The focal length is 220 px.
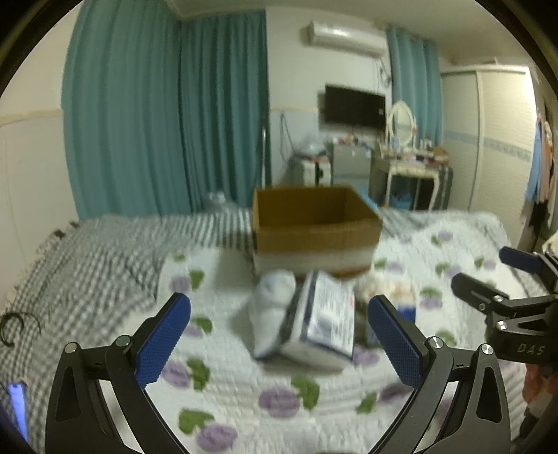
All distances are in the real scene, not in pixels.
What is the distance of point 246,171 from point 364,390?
7.264ft

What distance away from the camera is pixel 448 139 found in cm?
188.1

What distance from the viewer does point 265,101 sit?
187.4cm

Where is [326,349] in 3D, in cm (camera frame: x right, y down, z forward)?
(5.3, 12.2, 20.5)

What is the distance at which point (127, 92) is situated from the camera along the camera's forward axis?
0.858 meters

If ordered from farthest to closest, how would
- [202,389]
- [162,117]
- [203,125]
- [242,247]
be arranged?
[203,125] > [162,117] > [242,247] > [202,389]

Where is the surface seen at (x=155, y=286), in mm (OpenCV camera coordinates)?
(-237, 99, 362)

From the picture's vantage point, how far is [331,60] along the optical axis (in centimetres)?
165.5

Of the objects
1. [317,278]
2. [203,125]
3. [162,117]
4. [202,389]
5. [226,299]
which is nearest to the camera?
[202,389]

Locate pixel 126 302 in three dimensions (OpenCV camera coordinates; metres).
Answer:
(-0.233, 0.104, 0.262)

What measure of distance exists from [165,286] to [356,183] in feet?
6.241

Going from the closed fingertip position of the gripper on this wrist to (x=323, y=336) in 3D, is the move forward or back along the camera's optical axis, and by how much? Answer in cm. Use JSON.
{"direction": "forward", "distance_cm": 8.5}

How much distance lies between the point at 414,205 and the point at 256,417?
9.198ft

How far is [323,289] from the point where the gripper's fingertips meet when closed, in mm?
159

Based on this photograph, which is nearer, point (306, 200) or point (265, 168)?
point (306, 200)

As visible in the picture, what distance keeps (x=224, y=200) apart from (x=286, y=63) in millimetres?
1566

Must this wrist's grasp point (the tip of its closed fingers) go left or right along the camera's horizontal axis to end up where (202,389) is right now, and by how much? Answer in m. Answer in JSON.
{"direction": "left", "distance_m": 0.088}

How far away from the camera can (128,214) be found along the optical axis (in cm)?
105.9

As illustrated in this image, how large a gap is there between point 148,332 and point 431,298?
0.425 meters

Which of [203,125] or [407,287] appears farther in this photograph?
[203,125]

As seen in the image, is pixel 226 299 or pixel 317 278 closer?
pixel 317 278

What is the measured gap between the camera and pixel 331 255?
0.342m

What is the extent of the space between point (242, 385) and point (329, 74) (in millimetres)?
2463

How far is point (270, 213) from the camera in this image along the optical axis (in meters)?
0.493

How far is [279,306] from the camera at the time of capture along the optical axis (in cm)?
27.3

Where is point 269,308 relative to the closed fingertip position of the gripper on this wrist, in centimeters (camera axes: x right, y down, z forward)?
(-1.1, 6.0, 14.1)

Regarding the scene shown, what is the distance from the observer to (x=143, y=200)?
1231 millimetres
